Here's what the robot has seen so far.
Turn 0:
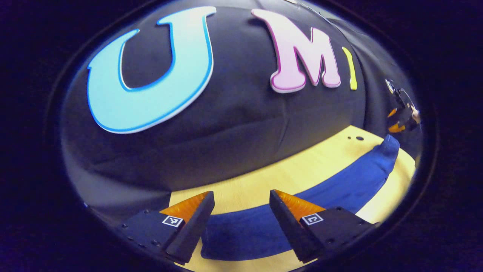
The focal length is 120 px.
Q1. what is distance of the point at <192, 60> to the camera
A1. 14.8 cm or so.

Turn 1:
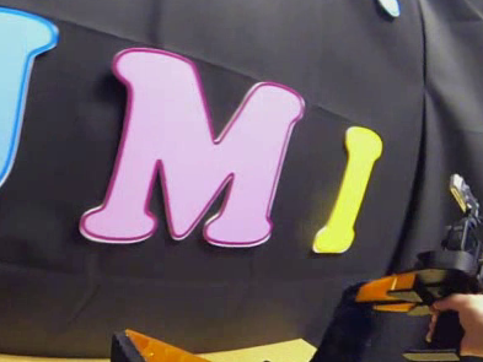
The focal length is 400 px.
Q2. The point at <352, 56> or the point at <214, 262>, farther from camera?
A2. Probably the point at <352, 56>.

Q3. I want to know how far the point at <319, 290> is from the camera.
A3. Estimated at 92.6 cm.

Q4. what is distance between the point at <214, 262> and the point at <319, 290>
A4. Best guess: 39.2 cm.

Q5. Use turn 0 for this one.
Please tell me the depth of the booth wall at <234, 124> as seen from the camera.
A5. About 24.9 cm from the camera.

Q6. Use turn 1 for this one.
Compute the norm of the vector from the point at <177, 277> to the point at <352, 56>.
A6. roughly 57.7 cm

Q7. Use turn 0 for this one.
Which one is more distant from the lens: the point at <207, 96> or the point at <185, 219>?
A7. That's the point at <207, 96>.

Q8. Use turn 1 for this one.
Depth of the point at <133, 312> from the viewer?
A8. Approximately 61.3 cm.

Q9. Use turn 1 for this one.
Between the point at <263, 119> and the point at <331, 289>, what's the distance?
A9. Straight line: 56.8 cm.

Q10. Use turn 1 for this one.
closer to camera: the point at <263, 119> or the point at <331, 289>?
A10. Should be the point at <263, 119>.

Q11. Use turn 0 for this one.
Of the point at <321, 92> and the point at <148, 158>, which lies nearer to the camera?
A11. The closer one is the point at <148, 158>.

